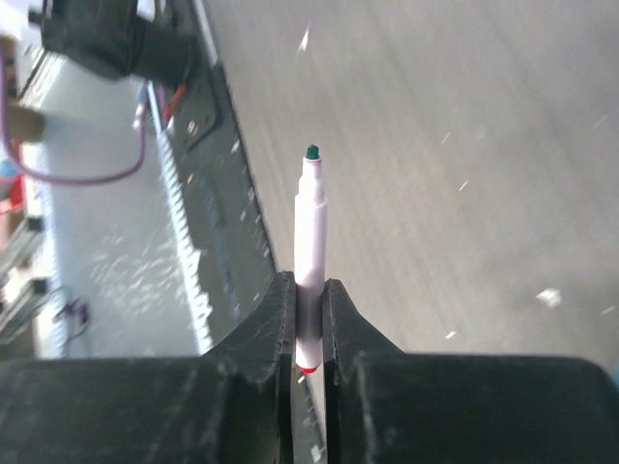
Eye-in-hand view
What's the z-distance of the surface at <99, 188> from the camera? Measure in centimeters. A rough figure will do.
61
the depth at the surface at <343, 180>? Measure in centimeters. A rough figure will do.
33
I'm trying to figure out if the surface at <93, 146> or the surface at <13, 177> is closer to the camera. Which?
surface at <93, 146>
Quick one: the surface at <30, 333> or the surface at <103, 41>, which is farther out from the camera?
surface at <30, 333>
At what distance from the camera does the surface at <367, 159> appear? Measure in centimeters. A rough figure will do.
31
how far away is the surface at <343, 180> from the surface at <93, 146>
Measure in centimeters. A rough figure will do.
47
